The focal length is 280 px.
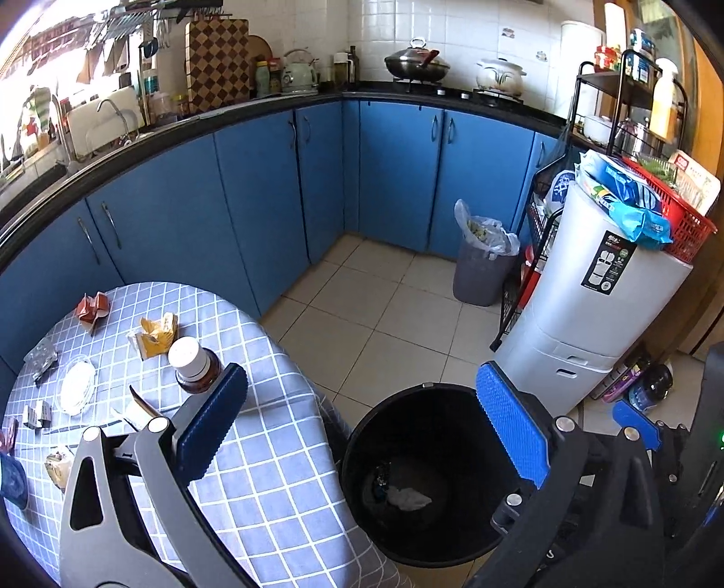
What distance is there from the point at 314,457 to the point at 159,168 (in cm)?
64.7

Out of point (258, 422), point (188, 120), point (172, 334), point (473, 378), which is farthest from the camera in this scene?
point (473, 378)

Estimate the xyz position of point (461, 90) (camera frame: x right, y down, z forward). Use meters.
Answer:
(0.517, -1.032, 1.092)

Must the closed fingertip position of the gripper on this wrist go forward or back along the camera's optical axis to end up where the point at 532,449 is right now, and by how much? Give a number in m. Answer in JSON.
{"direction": "back", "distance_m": 0.069}

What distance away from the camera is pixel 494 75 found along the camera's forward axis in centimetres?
84.7

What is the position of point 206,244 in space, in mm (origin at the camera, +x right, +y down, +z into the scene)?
(-432, -132, 687)

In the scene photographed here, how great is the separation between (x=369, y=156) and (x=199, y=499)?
1.29 metres

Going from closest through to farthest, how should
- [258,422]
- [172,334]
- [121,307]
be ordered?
[258,422] < [172,334] < [121,307]

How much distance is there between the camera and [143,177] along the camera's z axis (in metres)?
0.43

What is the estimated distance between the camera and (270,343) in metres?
0.27

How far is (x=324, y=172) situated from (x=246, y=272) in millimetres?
548

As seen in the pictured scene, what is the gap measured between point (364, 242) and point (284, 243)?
0.55 meters

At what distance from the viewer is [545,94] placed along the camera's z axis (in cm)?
98.0

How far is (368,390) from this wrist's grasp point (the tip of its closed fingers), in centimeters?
79.6

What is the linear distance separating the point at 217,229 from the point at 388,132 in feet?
2.65

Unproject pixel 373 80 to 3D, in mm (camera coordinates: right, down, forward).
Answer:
(78, -1264, 1329)

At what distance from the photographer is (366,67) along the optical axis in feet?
4.19

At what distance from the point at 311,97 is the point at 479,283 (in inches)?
39.14

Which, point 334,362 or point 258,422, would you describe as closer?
point 258,422

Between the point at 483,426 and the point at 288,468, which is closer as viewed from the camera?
the point at 288,468

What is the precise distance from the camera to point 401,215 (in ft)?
4.27

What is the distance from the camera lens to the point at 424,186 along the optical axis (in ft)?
3.79

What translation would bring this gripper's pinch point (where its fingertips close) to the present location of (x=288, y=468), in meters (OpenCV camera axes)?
(-0.057, 0.105, 0.053)

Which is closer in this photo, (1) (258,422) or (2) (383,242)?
(1) (258,422)

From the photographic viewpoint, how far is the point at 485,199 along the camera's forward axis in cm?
107.3

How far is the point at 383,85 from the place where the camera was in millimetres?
1317

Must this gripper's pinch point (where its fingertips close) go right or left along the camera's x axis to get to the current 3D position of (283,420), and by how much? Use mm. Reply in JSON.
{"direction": "left", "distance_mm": 66}
